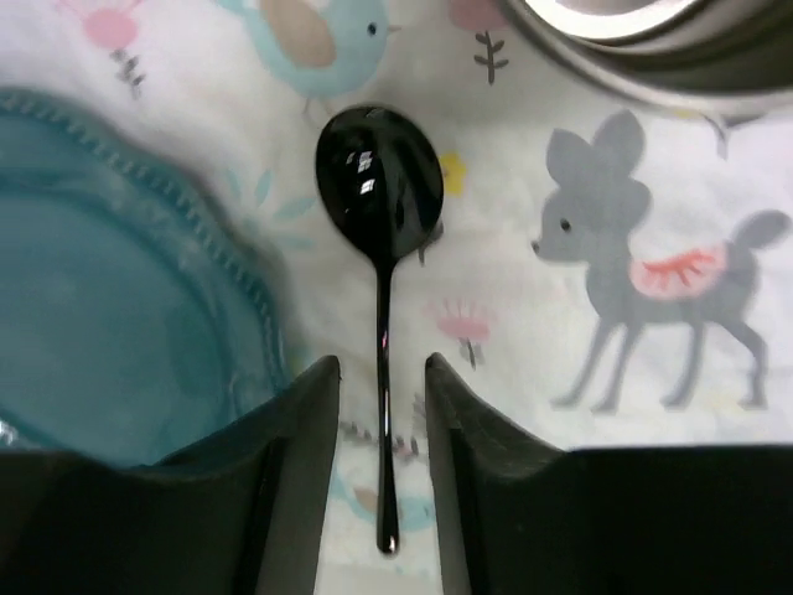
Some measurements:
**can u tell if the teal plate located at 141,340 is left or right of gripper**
left

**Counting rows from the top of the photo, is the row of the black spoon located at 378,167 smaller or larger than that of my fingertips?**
smaller

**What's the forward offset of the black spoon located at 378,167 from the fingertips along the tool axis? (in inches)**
1.3 inches

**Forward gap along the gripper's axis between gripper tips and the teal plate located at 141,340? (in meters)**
0.031 meters

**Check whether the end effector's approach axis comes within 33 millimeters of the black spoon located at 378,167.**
no

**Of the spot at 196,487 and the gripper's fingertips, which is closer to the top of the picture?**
the gripper's fingertips

